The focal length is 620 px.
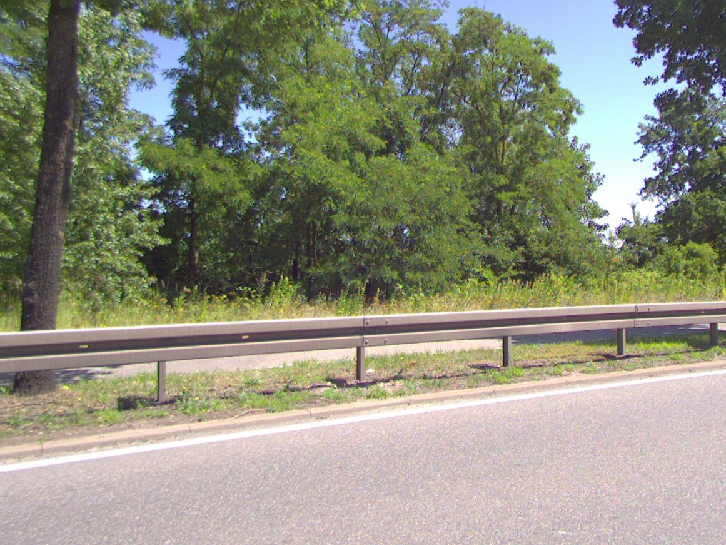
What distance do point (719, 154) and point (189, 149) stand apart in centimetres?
2457

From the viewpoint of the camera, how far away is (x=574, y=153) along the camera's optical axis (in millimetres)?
24349

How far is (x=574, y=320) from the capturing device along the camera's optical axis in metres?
7.58

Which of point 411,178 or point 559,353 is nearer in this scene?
point 559,353

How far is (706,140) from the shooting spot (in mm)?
29507

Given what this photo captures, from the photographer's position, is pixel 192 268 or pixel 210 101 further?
pixel 192 268

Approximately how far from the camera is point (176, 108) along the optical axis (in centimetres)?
1825

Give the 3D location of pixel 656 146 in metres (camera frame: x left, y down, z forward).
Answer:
(-15.29, -6.33, 30.74)

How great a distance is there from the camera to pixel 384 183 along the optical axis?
16.5 metres

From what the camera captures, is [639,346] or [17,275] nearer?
[17,275]

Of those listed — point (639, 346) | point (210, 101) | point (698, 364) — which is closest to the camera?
point (698, 364)

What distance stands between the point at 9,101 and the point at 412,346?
876cm

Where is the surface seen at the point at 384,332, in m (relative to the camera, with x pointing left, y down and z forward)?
(-0.24, 0.60, 6.45)

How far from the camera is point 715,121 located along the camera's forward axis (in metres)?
29.4

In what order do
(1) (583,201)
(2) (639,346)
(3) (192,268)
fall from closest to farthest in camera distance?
(2) (639,346) → (3) (192,268) → (1) (583,201)

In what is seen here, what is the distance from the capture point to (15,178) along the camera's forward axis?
13.8m

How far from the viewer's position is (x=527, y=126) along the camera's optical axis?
1109 inches

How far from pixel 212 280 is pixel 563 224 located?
1558 centimetres

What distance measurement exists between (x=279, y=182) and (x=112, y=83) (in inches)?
241

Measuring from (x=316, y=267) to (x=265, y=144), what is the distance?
11.4 meters

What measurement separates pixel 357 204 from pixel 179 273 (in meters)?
7.15

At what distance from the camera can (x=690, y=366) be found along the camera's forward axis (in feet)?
24.6

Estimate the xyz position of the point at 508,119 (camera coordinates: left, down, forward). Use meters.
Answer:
(-5.76, -5.79, 23.71)
